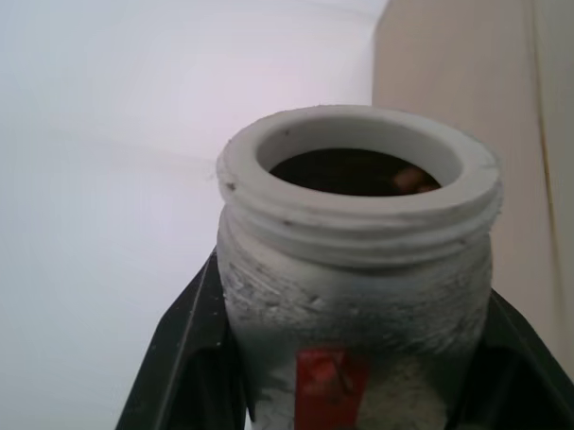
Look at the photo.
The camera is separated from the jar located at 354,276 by 5.1 cm.
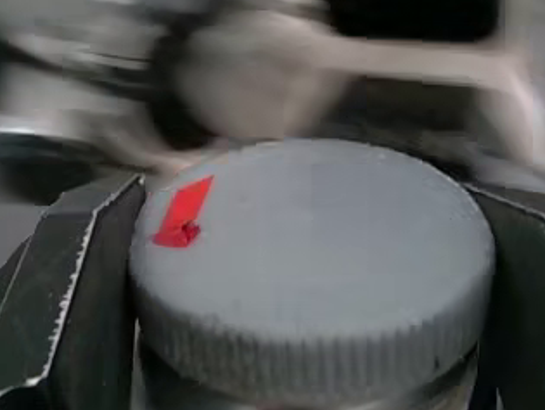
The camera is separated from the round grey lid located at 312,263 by 8.3 cm.
